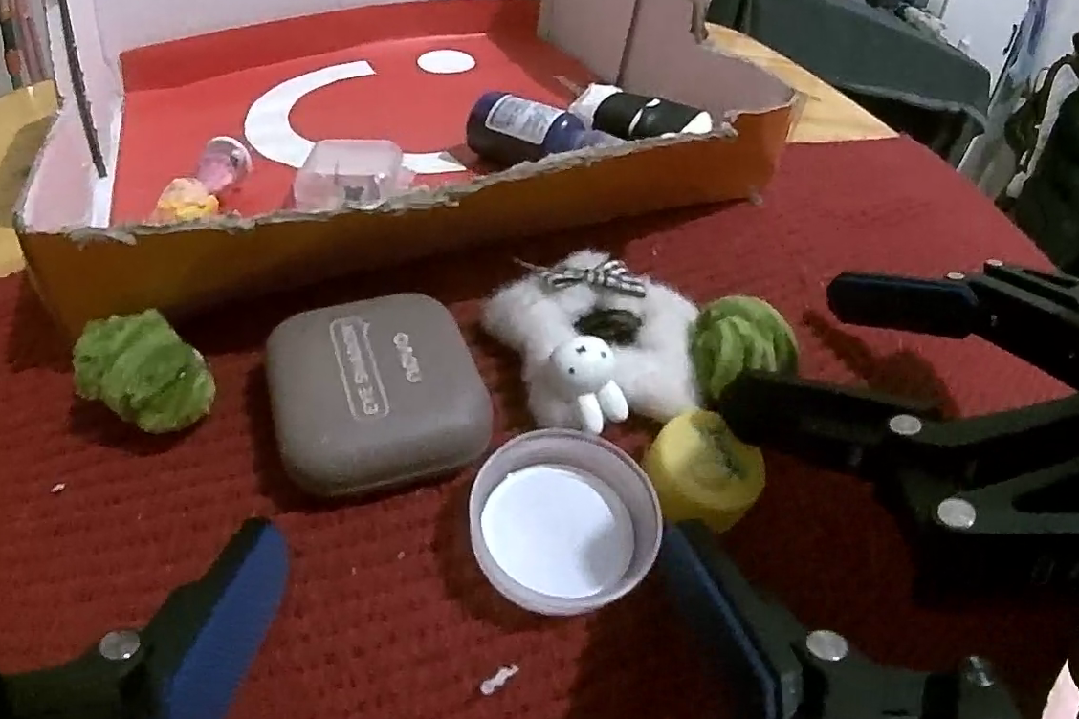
the grey case width (centimeters) ... 4.6
the grey case distance from viewpoint (centimeters) ... 12.5
distance camera to the yellow cap (centimeters) ... 12.6
